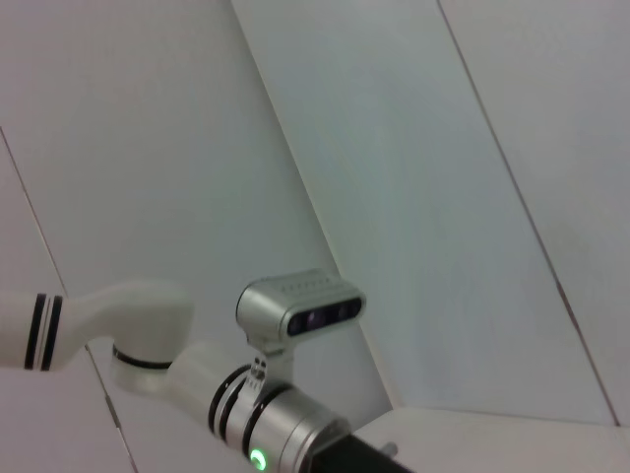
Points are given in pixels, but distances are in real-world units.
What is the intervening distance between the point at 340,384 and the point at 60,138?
0.59 metres

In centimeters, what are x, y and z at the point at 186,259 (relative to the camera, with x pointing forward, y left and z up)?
(96.0, 21.7, -3.5)

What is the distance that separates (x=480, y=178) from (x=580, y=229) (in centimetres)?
13.8

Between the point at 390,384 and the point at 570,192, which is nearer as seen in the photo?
the point at 570,192

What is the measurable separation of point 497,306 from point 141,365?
47.1 centimetres

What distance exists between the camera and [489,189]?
2.454 ft

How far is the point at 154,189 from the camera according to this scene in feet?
3.13

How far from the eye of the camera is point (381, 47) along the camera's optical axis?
820 mm

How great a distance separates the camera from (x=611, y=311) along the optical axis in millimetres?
658

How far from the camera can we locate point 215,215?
39.10 inches

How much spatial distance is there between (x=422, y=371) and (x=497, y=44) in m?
0.50

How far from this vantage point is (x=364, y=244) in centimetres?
96.4

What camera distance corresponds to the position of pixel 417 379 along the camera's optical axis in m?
0.95

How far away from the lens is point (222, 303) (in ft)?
3.19

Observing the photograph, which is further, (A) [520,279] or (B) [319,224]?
(B) [319,224]

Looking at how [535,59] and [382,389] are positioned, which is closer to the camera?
[535,59]

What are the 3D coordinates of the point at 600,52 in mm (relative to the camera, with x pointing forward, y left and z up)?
(595, -276, 183)

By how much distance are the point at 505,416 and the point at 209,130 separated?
640mm

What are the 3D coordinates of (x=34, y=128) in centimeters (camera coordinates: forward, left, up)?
(88.8, 42.3, 16.1)

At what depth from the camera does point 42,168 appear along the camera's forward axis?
2.901ft

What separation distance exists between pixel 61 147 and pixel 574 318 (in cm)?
74.9
